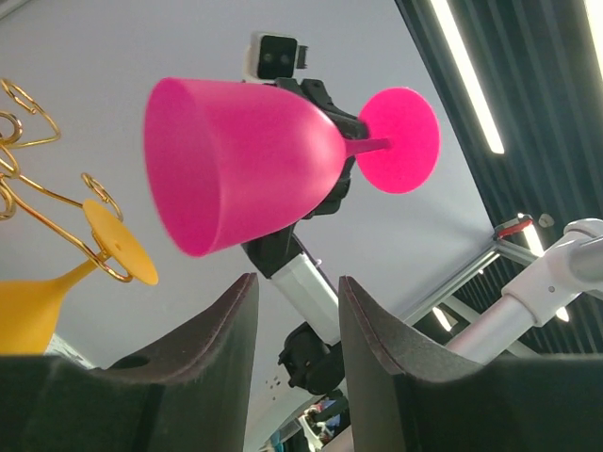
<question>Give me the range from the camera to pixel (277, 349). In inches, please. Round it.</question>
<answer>39 inches.</answer>
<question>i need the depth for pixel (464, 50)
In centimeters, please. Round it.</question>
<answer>252 centimeters.</answer>
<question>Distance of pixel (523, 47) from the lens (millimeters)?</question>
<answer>2186 millimeters.</answer>
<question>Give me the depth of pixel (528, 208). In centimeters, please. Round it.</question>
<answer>318 centimeters.</answer>
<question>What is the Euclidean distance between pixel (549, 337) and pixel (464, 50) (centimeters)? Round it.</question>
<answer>355 centimeters.</answer>
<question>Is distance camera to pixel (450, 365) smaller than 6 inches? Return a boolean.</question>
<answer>True</answer>
